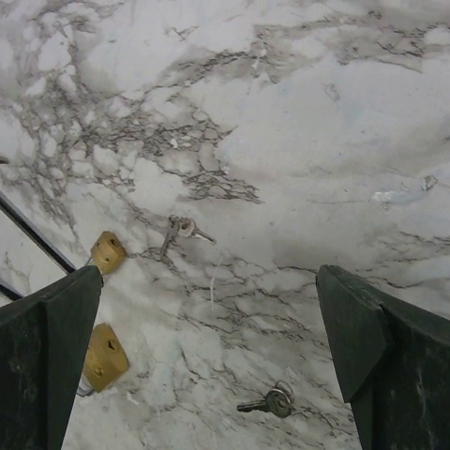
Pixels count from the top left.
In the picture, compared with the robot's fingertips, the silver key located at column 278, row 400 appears lower.
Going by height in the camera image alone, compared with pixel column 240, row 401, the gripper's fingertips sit higher.
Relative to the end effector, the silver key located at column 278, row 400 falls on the right.
